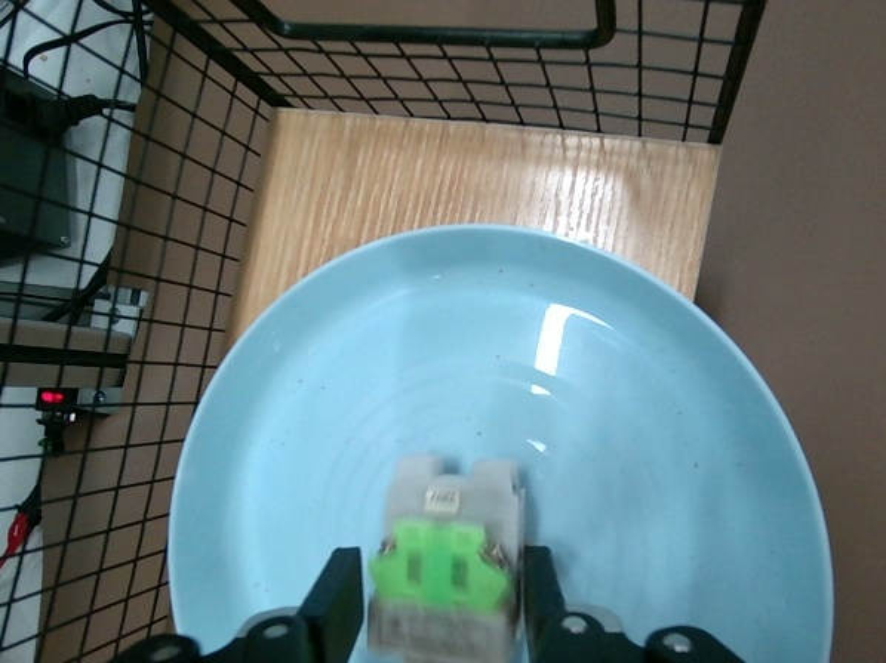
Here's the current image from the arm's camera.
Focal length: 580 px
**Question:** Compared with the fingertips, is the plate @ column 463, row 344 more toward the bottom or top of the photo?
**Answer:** top

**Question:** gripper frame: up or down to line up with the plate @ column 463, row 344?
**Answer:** up

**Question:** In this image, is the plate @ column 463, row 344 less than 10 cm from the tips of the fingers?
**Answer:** yes

